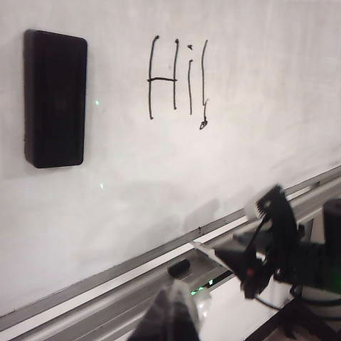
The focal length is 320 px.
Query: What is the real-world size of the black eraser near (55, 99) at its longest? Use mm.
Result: Estimated 125mm.
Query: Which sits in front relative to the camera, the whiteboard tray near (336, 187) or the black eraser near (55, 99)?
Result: That would be the black eraser.
